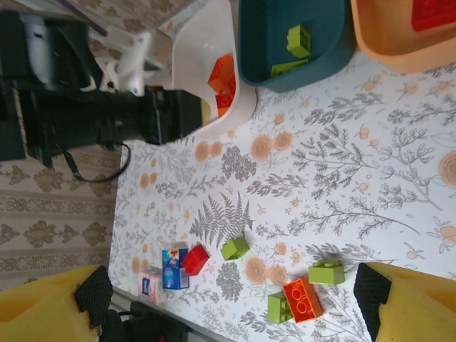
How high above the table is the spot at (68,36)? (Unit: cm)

30.2

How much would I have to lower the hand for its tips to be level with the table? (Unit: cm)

28.5

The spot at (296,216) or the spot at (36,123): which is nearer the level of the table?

spot at (296,216)

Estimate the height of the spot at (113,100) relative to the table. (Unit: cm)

24.2

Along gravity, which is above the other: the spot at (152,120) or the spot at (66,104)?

spot at (66,104)

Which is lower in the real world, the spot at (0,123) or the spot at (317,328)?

spot at (317,328)

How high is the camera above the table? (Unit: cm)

35.8

